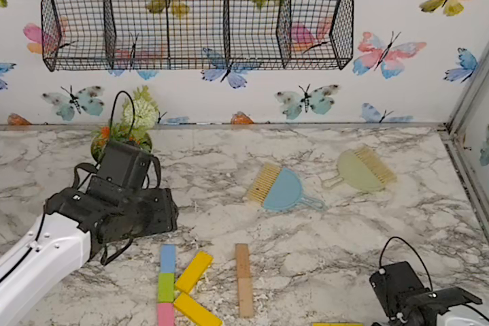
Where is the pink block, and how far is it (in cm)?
(165, 314), 93.1 cm
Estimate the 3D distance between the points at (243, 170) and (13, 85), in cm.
56.2
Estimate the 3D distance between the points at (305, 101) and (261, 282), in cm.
47.6
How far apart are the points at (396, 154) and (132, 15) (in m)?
0.673
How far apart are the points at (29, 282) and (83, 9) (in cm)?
64.4
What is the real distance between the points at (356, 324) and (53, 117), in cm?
82.2
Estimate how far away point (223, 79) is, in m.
1.178
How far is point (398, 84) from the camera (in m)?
1.166
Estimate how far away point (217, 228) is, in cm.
105.9
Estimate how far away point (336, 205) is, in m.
1.093
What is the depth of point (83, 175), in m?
0.667
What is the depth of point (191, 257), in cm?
100.7
